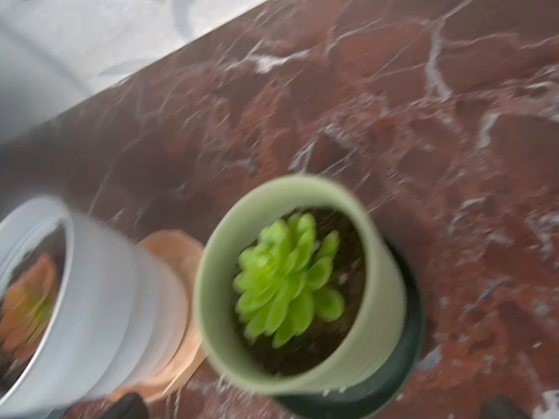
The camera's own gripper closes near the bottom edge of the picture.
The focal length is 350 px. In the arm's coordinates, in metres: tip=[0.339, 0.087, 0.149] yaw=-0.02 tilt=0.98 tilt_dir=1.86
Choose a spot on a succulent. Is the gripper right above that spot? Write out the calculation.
Succulent: at (287, 284)
Where the gripper would land: (410, 397)
Gap right in the picture ≈ -0.041 m
Gap up in the picture ≈ 0.049 m
Picture right, in the arm's axes = (cos(yaw), sin(yaw)) = (cos(-0.02), sin(-0.02)) = (1.000, -0.020)
Picture up, in the arm's axes = (-sin(yaw), cos(yaw)) = (0.020, 1.000)
Move = gap right × picture right + gap up × picture up = -0.041 × (1.000, -0.020) + 0.049 × (0.020, 1.000) = (-0.040, 0.050) m
New position = tip + move = (0.339, 0.087) + (-0.040, 0.050) = (0.299, 0.137) m
Length of the move = √((-0.040)² + 0.050²) = 0.064 m
Lined up (within 0.02 m)? 0.064 ≥ 0.02, so no
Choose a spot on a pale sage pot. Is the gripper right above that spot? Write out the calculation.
Pale sage pot: at (379, 290)
Where the gripper would land: (410, 397)
Gap right in the picture ≈ 0.007 m (measured in the arm's xy plane; from this camera angle, the point appears left of the landing spot)
Gap up in the picture ≈ 0.042 m
Picture right, in the arm's axes = (cos(yaw), sin(yaw)) = (cos(-0.02), sin(-0.02)) = (1.000, -0.020)
Picture up, in the arm's axes = (-sin(yaw), cos(yaw)) = (0.020, 1.000)
Move = gap right × picture right + gap up × picture up = 0.007 × (1.000, -0.020) + 0.042 × (0.020, 1.000) = (0.008, 0.042) m
New position = tip + move = (0.339, 0.087) + (0.008, 0.042) = (0.347, 0.129) m
Length of the move = √(0.008² + 0.042²) = 0.043 m
Lined up (within 0.02 m)? 0.043 ≥ 0.02, so no
